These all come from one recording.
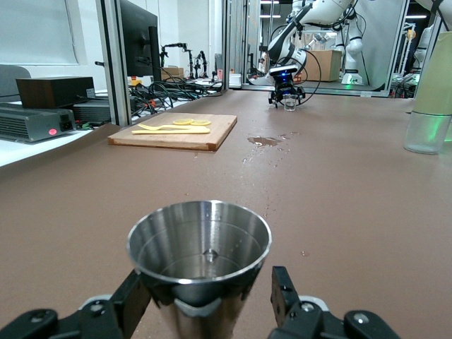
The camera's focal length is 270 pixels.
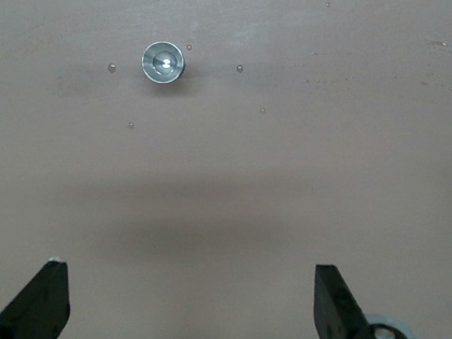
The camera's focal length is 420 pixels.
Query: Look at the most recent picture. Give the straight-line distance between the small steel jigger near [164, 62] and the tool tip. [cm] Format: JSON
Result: {"answer_cm": 37.6}
